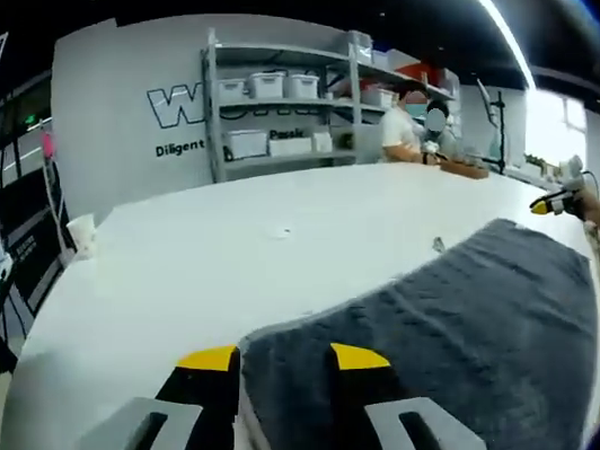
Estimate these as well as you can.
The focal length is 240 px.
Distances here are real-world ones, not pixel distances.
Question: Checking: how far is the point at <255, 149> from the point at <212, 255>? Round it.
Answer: Approx. 7 feet.

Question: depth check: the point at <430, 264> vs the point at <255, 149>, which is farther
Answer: The point at <255, 149>.

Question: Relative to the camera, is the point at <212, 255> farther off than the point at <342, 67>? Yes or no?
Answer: No.

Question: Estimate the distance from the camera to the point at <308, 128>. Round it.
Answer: Approx. 9 feet.

